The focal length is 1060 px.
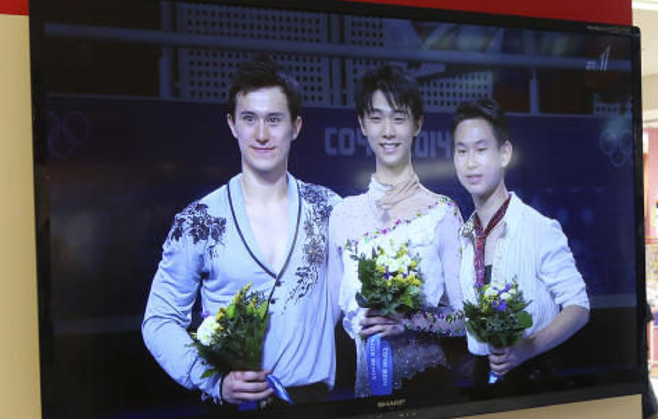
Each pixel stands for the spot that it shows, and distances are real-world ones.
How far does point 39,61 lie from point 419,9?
2.63 feet

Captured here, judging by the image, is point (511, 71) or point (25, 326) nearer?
point (25, 326)

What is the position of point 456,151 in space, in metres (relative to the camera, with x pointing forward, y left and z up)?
(2.32, -0.28, 0.12)

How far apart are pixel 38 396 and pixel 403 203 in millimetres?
833

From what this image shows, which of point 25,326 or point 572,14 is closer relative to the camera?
point 25,326

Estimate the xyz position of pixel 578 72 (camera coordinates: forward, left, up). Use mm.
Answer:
(2470, -577, 316)

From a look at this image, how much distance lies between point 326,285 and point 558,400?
0.64 meters

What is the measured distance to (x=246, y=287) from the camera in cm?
210

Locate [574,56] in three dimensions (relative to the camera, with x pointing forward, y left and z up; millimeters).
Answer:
(2465, -565, 353)

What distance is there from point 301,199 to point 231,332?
0.31 m

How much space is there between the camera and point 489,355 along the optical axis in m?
2.33

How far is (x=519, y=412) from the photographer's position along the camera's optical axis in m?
2.49

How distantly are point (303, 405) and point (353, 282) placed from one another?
276 millimetres

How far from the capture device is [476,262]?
232 centimetres

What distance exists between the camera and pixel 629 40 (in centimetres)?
254

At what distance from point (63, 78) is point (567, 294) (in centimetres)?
120

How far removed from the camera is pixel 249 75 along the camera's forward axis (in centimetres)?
212

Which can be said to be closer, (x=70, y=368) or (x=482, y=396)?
(x=70, y=368)

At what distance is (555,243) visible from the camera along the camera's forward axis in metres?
2.41

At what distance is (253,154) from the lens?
2.13 meters

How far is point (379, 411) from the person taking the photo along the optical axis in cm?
221
